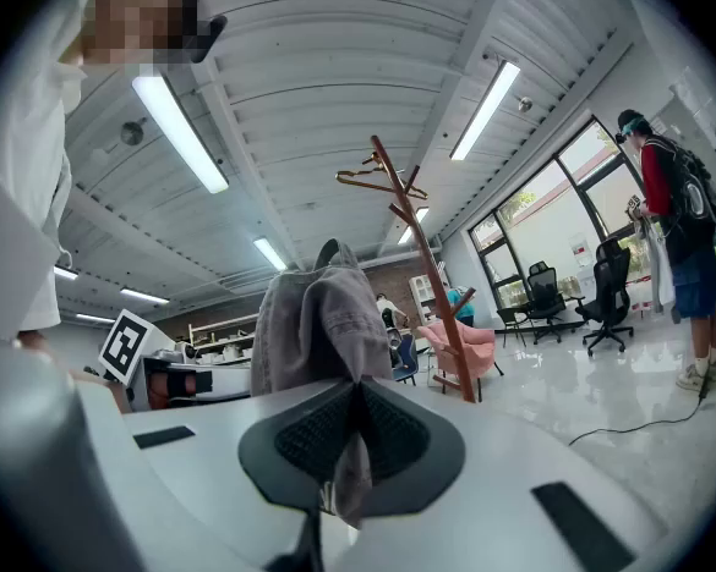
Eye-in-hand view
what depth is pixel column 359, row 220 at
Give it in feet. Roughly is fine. 11ft
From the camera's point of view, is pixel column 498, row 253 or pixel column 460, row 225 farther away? Pixel column 460, row 225
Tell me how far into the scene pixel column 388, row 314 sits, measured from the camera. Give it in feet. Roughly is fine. 11ft
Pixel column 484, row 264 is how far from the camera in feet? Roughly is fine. 13ft
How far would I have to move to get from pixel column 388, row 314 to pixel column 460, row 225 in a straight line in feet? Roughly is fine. 9ft
